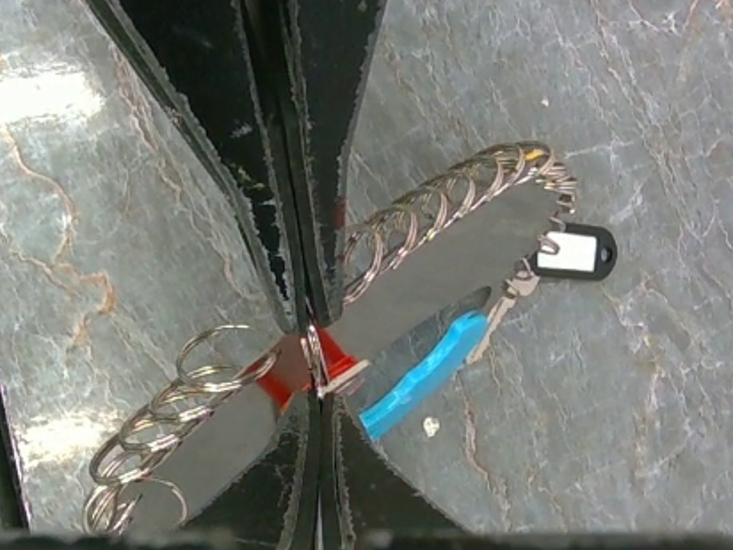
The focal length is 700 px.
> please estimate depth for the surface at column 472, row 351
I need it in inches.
10.5 in.
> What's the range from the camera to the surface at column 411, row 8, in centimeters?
26.8 cm.
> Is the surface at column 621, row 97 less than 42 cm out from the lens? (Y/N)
Y.
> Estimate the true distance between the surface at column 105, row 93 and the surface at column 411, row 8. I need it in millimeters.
117 mm.
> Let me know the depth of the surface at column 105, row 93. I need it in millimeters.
236 mm.
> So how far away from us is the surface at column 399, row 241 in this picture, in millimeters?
189 mm.
